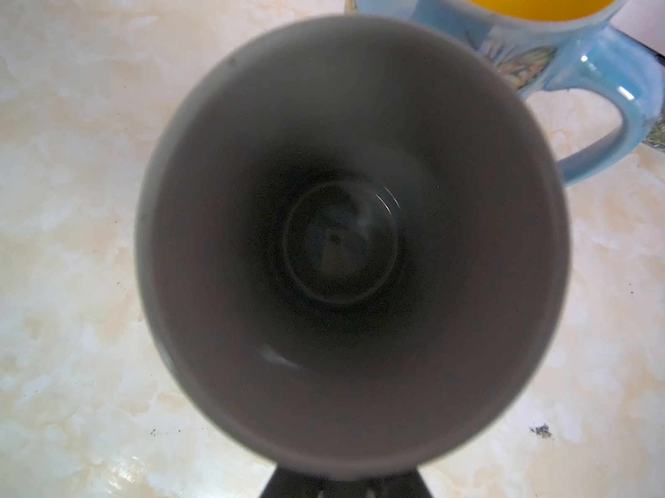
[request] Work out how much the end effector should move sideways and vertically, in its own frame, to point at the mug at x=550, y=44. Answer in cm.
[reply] 6.0 centimeters to the right, then 9.8 centimeters up
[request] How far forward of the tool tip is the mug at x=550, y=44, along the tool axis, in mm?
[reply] About 30 millimeters
